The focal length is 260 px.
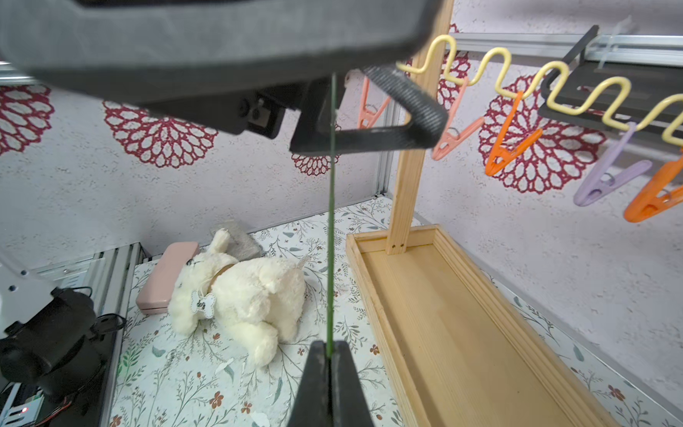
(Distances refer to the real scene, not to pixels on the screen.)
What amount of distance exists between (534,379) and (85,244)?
3.011 feet

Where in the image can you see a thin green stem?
[331,243]

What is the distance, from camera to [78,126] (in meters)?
0.467

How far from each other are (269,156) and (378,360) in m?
0.520

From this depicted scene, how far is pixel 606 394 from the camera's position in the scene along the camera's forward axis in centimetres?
41.1

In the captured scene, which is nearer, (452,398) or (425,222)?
(452,398)

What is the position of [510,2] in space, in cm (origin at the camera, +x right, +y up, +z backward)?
(30.8, 36.1, -48.4)

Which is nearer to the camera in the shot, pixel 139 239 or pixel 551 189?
pixel 551 189

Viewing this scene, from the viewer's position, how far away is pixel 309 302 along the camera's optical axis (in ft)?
1.682

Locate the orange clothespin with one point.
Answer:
[497,159]

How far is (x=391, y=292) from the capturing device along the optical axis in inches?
21.13

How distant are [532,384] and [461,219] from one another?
14.19 inches

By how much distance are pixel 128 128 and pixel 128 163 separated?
0.073 metres

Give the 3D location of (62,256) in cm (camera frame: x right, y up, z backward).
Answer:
(-63.5, -9.2, -55.5)

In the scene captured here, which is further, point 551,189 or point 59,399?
point 551,189

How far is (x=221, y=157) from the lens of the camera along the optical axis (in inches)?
24.70

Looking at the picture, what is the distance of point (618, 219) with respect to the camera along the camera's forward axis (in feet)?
1.431

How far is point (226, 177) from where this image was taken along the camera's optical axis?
0.655 m

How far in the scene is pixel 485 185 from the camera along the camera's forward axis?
0.613m
